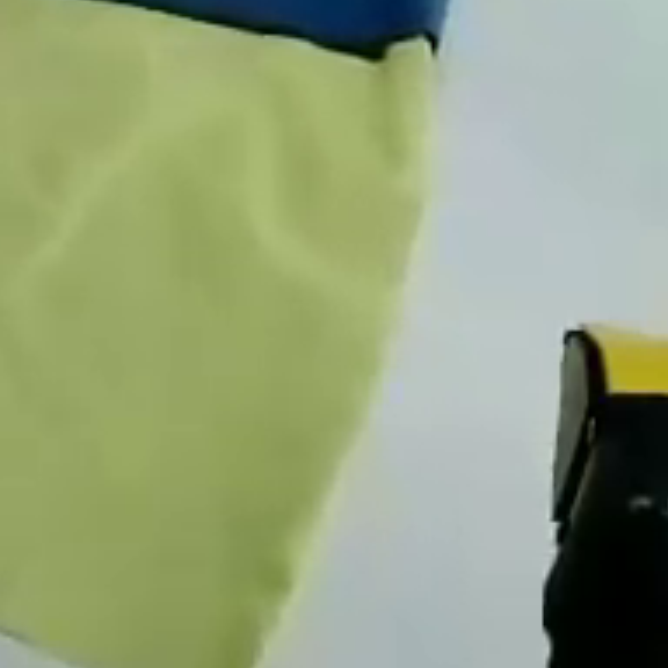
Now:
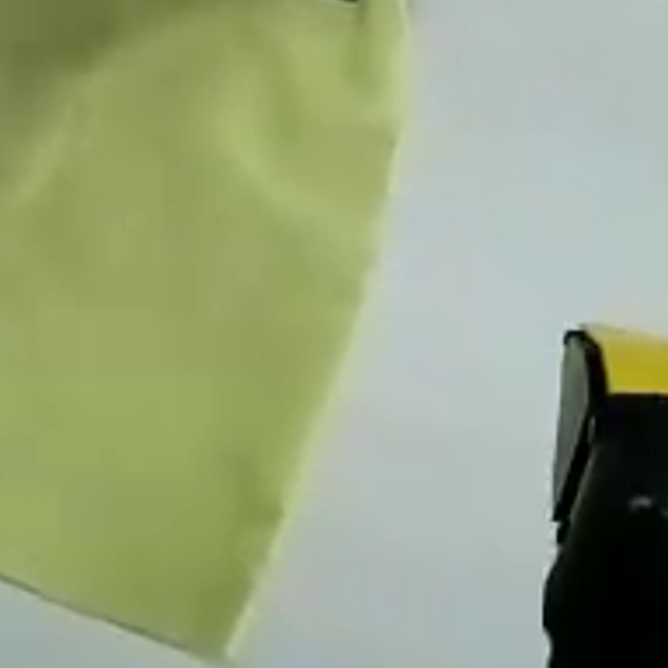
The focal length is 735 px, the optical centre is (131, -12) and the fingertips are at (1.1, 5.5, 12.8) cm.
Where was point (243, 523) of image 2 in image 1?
[252, 589]
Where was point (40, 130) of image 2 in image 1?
[57, 181]
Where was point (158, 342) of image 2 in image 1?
[172, 403]
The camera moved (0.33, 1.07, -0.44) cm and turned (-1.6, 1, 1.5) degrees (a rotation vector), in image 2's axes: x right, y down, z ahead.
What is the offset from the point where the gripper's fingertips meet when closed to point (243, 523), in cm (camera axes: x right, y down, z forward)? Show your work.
In image 1: (252, 589)
Lens distortion: too large to triangulate
Depth by eye ≈ 15.0 cm
Right of the camera ≈ 2.9 cm
Down from the camera ≈ 13.7 cm
From the fingertips = (right, down, depth) − fingertips = (2.9, 13.7, 15.0) − (1.1, 5.5, 12.8) = (1.8, 8.2, 2.2) cm
If I closed now, would that point be between the fingertips? no
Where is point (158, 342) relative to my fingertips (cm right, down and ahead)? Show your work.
In image 1: (172, 403)
Lens distortion: too large to triangulate
Depth by eye ≈ 18.8 cm
Right of the camera ≈ 0.8 cm
Down from the camera ≈ 9.9 cm
From the fingertips = (right, down, depth) − fingertips = (0.8, 9.9, 18.8) − (1.1, 5.5, 12.8) = (-0.3, 4.4, 6.0) cm
If I closed now, would that point be between the fingertips? no
